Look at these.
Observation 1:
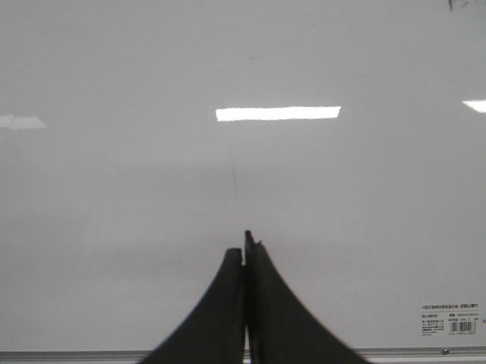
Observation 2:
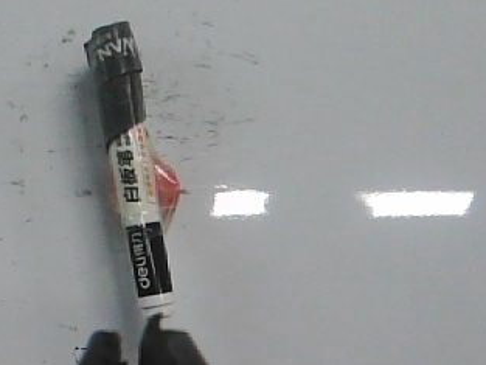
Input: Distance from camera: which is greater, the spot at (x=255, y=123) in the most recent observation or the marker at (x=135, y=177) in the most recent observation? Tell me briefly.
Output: Probably the spot at (x=255, y=123) in the most recent observation.
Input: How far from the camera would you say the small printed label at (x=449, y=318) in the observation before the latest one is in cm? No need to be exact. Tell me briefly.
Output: It's roughly 32 centimeters from the lens.
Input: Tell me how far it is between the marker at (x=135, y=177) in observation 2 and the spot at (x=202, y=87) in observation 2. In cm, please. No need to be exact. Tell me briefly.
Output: My estimate is 6 centimeters.
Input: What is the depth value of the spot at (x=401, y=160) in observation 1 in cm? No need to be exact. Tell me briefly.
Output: About 31 centimeters from the camera.
